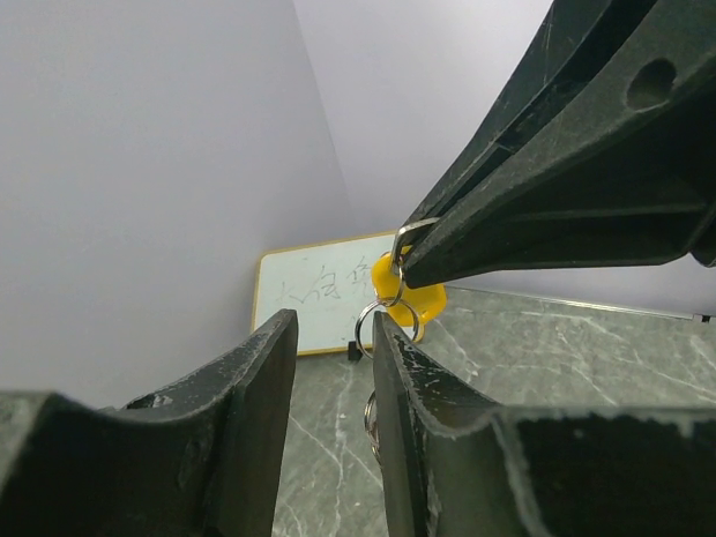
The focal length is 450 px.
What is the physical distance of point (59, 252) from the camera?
0.586 metres

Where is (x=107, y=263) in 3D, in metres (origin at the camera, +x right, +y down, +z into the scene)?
(-0.356, -0.007, 0.634)

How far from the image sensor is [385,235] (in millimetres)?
802

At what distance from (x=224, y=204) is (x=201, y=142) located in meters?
0.107

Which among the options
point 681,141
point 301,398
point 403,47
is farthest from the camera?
point 403,47

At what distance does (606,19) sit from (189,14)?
0.732 meters

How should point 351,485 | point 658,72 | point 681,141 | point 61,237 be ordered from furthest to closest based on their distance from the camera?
1. point 61,237
2. point 351,485
3. point 681,141
4. point 658,72

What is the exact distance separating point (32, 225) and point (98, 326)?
0.161 meters

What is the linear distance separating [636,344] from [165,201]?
699 mm

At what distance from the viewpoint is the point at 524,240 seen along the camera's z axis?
0.134m

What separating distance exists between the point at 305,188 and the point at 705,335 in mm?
676

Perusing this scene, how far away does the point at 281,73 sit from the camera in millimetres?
809

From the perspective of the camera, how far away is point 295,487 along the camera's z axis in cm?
54.1

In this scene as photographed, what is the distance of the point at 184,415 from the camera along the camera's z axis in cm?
6.0

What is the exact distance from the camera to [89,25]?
0.576 m

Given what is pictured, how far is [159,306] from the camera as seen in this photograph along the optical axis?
2.301 ft

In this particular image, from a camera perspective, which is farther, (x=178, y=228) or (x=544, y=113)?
(x=178, y=228)

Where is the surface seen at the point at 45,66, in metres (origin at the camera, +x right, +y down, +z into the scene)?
(-0.386, -0.249, 0.547)

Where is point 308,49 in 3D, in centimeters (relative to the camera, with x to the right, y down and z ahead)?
(-9.2, -41.1, 84.2)

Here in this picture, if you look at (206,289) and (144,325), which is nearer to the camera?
(144,325)

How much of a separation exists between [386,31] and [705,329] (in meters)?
0.634

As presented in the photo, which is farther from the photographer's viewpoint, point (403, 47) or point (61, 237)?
point (403, 47)

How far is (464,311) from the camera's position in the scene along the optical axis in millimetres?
766
